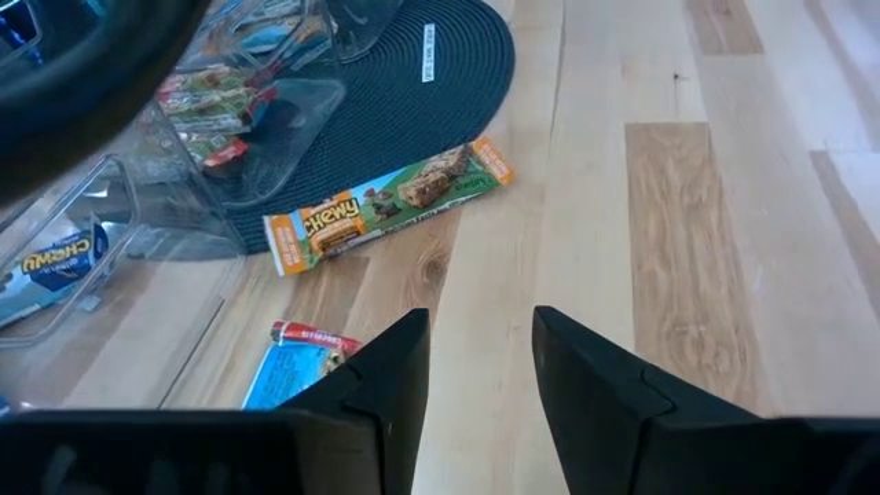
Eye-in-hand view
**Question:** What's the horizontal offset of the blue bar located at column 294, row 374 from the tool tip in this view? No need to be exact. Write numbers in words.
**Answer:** Three inches to the left

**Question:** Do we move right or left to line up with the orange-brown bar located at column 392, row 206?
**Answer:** Left

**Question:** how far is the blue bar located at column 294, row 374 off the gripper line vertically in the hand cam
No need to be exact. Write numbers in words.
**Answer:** Two inches down

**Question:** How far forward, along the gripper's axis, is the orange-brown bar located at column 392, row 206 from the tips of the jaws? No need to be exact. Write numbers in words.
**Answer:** Six inches

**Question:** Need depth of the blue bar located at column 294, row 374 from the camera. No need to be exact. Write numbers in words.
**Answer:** Seven inches

